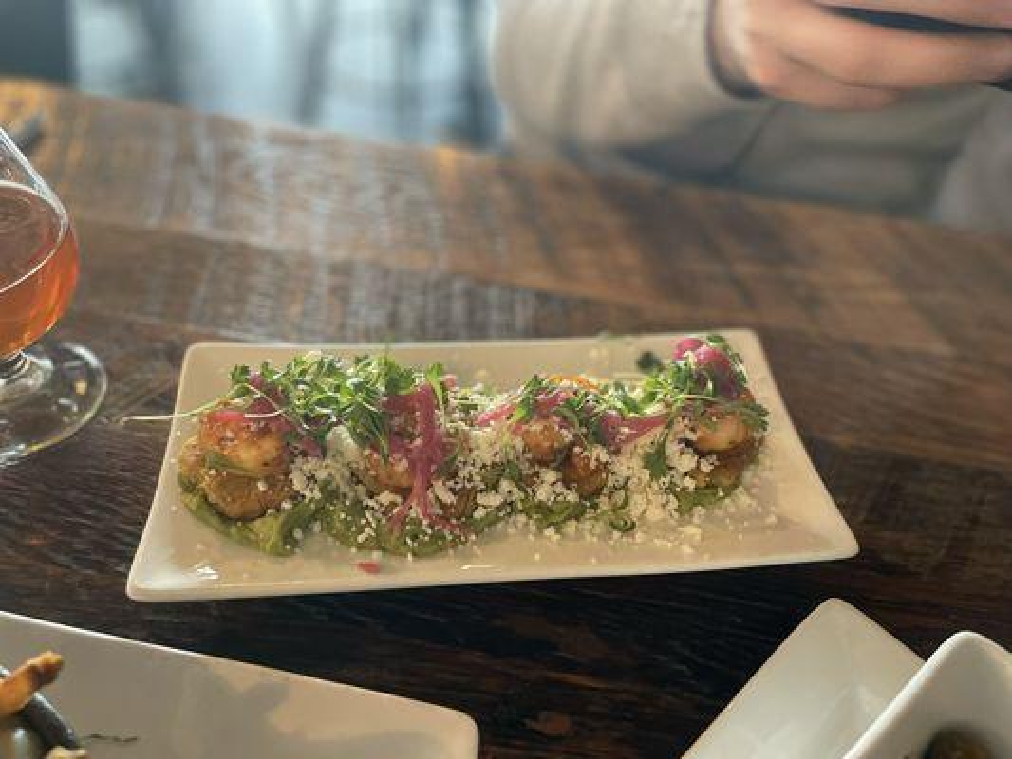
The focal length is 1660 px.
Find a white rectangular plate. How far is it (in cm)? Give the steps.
Pixel: (498, 553)
Endpoints: (150, 513), (817, 479)
Size in the image = √((817 - 150)² + (513 - 479)²) = 668 px
Actual size ≈ 26.5 cm
Distance from the camera = focal length × actual size / size in the image = 1660 × 26.5 / 668 = 65.9 cm
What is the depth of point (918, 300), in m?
0.858
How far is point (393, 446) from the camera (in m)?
0.659
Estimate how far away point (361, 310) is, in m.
0.812
